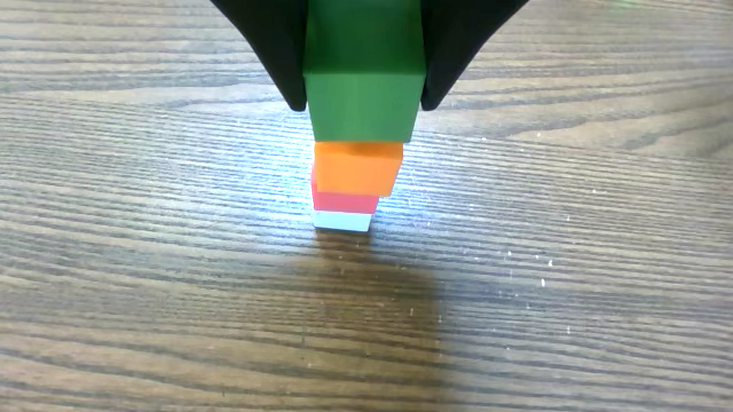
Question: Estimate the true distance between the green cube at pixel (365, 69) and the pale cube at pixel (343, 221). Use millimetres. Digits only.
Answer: 99

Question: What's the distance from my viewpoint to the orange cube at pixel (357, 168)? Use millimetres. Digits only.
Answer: 114

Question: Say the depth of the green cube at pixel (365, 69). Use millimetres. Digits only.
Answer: 80

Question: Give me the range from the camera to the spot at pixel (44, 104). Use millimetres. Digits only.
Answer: 192

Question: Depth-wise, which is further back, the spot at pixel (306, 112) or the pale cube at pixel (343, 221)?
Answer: spot at pixel (306, 112)

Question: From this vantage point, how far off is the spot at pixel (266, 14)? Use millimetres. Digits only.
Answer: 63

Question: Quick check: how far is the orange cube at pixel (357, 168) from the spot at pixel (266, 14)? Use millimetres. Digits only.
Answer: 57

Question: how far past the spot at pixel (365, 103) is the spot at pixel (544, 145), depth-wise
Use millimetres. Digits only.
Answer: 119

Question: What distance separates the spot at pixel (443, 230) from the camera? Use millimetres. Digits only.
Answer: 183

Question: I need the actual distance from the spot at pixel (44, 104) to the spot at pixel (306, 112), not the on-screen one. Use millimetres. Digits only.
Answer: 134

